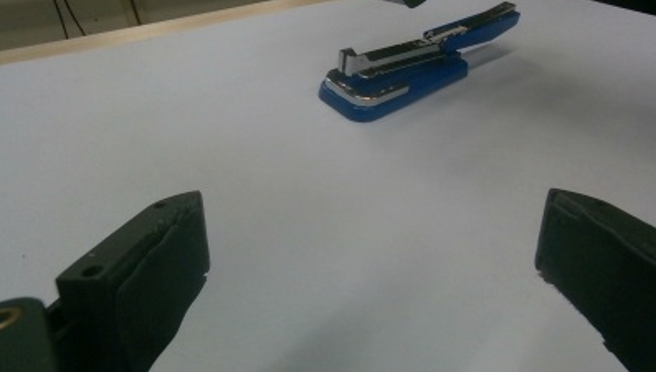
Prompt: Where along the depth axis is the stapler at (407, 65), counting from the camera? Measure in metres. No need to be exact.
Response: 0.27 m

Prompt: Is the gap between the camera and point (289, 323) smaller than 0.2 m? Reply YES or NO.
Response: YES

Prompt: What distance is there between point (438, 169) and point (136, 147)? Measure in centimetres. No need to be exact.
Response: 19 cm

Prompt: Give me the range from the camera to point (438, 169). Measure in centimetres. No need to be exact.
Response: 22 cm

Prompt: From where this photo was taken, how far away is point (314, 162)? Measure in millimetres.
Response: 224 mm

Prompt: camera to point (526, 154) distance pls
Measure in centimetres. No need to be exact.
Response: 24 cm

